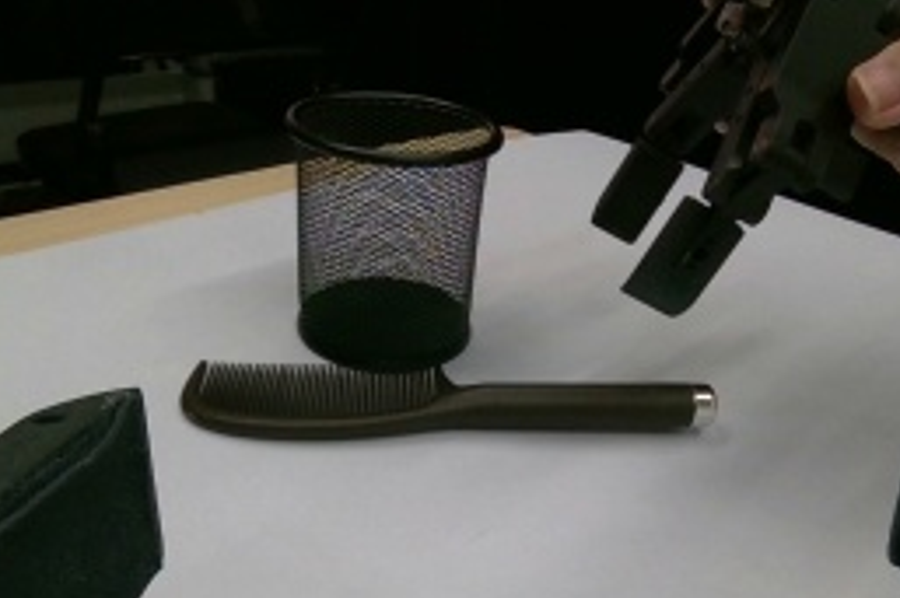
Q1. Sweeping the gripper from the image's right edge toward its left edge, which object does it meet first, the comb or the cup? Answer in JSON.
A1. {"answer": "the cup"}

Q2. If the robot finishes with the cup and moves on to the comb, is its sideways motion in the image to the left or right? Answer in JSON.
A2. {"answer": "left"}

